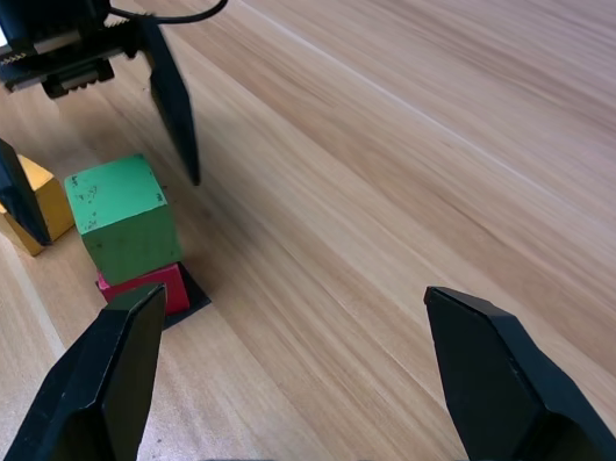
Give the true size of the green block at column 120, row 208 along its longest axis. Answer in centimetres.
about 5.6 centimetres
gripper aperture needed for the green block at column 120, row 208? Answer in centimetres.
about 3.9 centimetres
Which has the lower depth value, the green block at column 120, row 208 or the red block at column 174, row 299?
the green block
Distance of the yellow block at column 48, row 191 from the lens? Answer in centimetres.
about 27.8 centimetres
